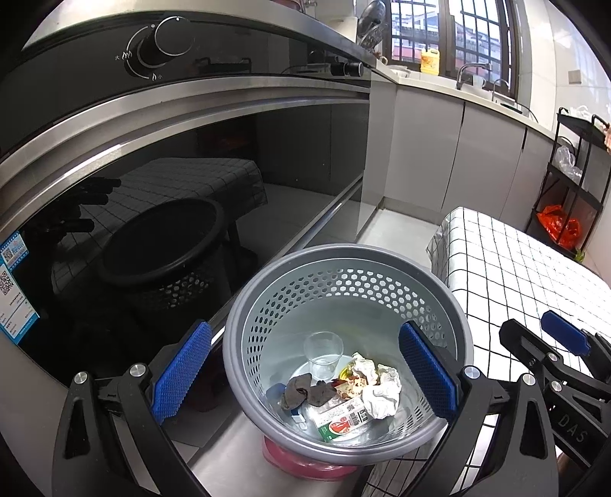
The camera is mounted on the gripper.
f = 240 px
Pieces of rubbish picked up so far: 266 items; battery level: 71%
What's the z-distance of the dark rag at (306,394) from the camera?
approx. 33.7 cm
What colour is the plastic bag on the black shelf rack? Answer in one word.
Red
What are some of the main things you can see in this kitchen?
Basket with rubbish, oven, checked cloth, cabinets, shelf rack
How much extra depth does the grey perforated trash basket at (252,306) have over the surface at (155,95)?
approx. 12.8 cm
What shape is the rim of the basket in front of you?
Round
Depth estimate for the surface at (358,76), please.
approx. 40.3 cm
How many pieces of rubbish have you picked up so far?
I have picked up 266 items so far.
